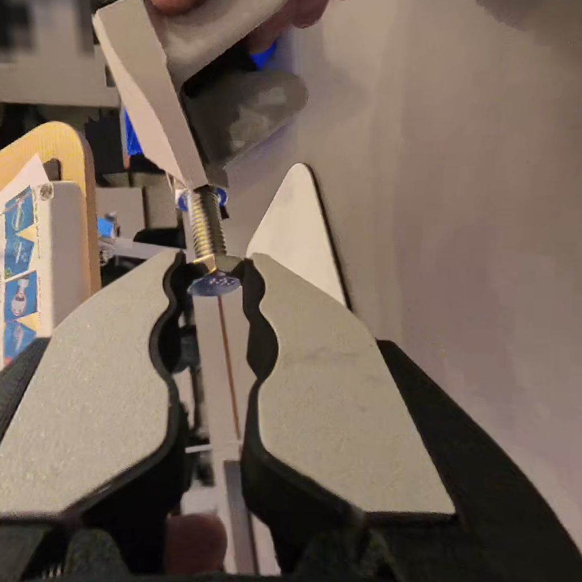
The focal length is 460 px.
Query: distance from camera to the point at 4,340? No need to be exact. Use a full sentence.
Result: The point at 4,340 lies at roughly 29 centimetres from the camera.
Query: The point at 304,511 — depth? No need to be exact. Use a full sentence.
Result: The point at 304,511 is at a depth of 7 centimetres.
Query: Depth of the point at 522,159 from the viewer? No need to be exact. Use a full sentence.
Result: The estimated depth of the point at 522,159 from the camera is 18 centimetres.
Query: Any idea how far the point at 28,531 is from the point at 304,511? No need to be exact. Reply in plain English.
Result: Straight-line distance, the point at 28,531 to the point at 304,511: 4 centimetres.
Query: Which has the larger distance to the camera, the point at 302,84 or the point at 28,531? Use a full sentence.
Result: Comparing how far the point at 302,84 and the point at 28,531 are from the camera, the farther is the point at 302,84.
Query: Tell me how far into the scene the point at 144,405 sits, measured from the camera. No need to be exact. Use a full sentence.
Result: The point at 144,405 sits 7 centimetres from the camera.
